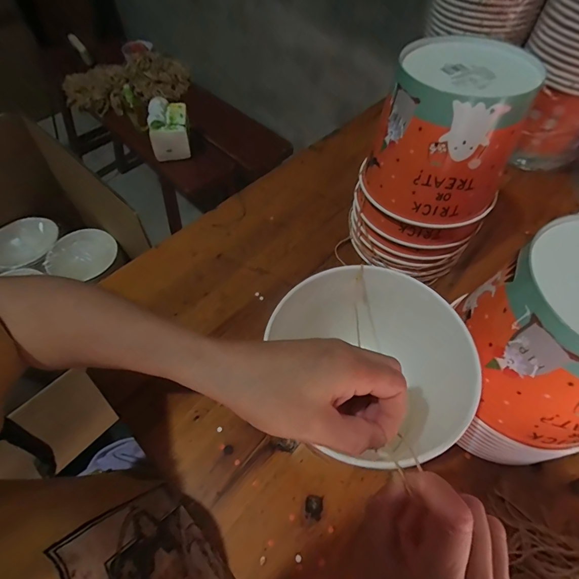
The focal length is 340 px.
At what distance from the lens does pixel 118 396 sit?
0.388 meters

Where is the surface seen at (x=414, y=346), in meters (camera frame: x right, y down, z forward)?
(0.126, 0.058, 0.347)

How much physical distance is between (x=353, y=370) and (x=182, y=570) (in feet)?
0.744

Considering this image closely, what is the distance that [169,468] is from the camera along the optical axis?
34.5 cm

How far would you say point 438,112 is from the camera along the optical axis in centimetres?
34.7

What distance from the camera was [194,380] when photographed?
0.209 metres

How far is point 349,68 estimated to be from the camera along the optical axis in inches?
34.64

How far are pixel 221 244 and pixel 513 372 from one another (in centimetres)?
38.7

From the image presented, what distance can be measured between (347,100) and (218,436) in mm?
926

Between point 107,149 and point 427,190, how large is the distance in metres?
1.554

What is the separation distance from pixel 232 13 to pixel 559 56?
100.5 cm

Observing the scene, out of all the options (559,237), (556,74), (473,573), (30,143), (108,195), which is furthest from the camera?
(108,195)

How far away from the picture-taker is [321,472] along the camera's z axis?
34.2 cm

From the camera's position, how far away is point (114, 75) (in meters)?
1.004

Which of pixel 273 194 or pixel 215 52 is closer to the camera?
pixel 273 194

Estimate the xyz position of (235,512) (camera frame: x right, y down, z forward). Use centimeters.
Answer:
(-5.1, 21.1, 32.3)

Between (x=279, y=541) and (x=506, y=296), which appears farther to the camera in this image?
(x=279, y=541)

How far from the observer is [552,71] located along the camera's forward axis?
0.493 meters

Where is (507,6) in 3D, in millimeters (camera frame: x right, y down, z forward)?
(305, -395, 478)

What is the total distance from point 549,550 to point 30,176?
45.27 inches

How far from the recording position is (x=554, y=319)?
8.56 inches

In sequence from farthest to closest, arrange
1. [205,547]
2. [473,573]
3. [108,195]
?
[108,195] > [205,547] > [473,573]

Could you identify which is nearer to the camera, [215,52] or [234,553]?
[234,553]
